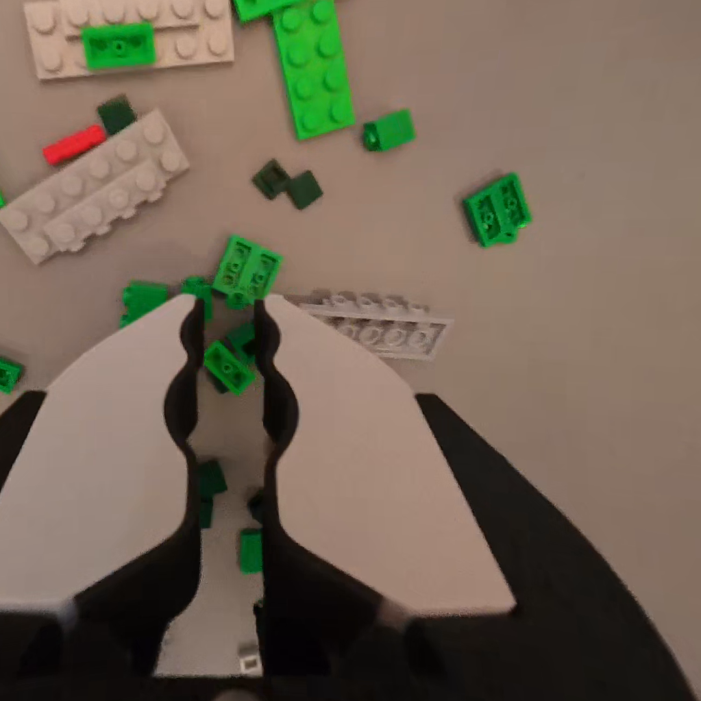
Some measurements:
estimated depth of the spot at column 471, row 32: 15.9 centimeters
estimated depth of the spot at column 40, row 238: 12.5 centimeters
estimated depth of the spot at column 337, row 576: 6.8 centimeters
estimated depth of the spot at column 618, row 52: 17.9 centimeters
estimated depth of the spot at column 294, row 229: 15.8 centimeters
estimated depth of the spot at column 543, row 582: 7.3 centimeters
